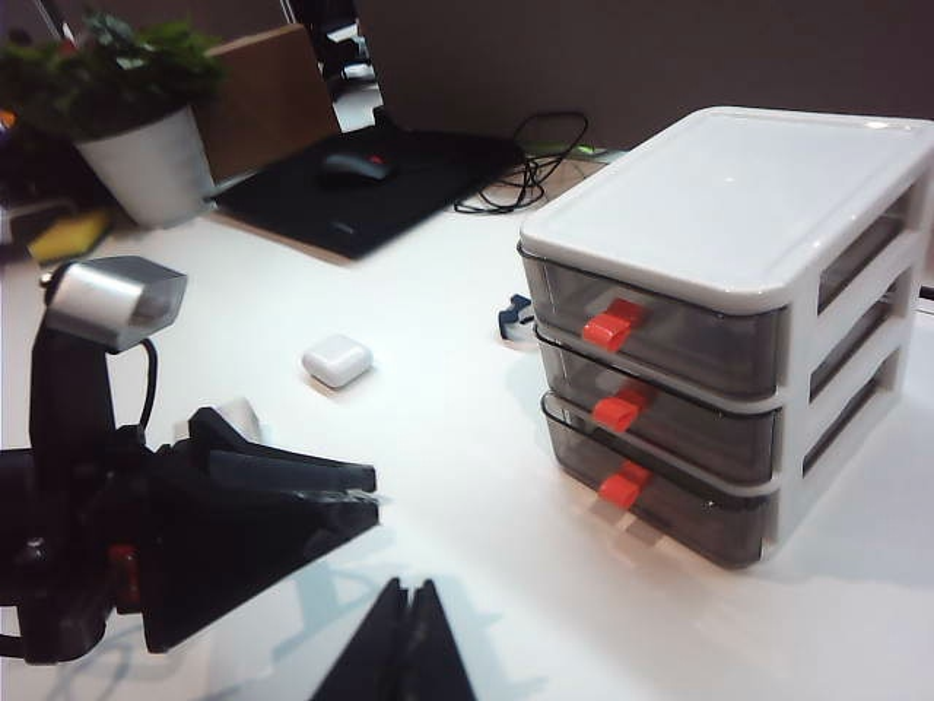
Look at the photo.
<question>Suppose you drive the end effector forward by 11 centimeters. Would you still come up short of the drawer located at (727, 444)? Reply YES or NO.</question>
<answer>YES</answer>
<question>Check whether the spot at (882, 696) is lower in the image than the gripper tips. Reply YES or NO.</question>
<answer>YES</answer>
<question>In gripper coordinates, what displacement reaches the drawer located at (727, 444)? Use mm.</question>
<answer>Right: 115 millimeters / down: 105 millimeters / forward: 165 millimeters</answer>
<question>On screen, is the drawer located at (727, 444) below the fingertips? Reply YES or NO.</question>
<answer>NO</answer>
